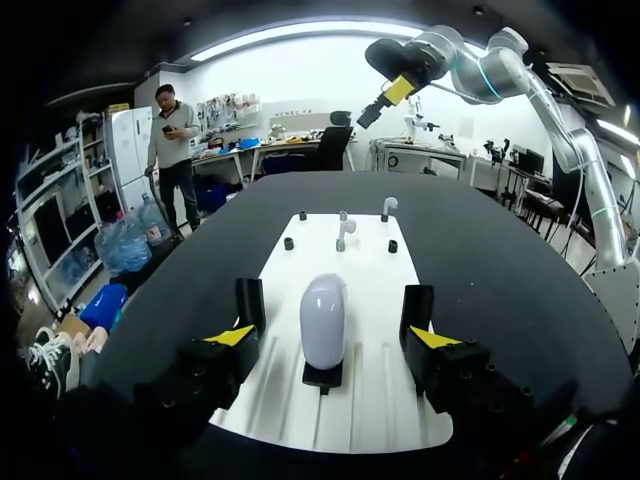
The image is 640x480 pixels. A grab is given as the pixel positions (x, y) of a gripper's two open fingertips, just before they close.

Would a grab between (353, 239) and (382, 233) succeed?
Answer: No

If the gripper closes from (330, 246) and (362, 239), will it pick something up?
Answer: Yes

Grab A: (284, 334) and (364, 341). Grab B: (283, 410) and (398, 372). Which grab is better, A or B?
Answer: A

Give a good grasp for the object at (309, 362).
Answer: [[286, 335], [361, 336]]

